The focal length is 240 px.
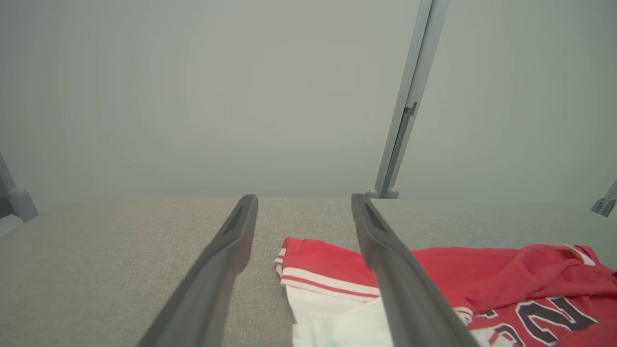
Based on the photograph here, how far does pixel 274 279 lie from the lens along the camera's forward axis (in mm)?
233

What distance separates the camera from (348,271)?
0.753 ft

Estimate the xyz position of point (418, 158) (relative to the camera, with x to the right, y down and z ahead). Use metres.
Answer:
(0.337, -0.073, 0.720)

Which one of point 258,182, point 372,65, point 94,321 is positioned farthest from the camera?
point 258,182

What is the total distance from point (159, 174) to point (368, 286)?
0.602 meters

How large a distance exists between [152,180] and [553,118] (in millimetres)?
1192

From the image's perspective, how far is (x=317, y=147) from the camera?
2.124ft

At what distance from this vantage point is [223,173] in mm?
638

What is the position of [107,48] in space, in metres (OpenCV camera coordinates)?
(-0.423, -0.281, 0.476)

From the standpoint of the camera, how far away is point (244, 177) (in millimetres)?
651

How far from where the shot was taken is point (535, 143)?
73.2 cm

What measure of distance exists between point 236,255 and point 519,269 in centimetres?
28.7

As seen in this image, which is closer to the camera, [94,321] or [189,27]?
[94,321]

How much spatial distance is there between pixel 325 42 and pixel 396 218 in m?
0.428

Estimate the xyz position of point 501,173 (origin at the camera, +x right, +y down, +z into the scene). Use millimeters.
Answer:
(642, -31, 770)

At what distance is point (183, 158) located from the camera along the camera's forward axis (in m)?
0.603

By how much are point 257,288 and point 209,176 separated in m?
0.481

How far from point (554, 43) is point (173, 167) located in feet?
3.536

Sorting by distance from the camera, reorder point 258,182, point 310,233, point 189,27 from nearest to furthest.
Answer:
1. point 310,233
2. point 189,27
3. point 258,182

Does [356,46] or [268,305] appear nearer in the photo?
[268,305]

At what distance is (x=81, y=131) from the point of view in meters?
0.533

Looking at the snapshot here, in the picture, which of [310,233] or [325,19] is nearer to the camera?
[310,233]

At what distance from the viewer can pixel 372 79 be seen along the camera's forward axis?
0.593 meters
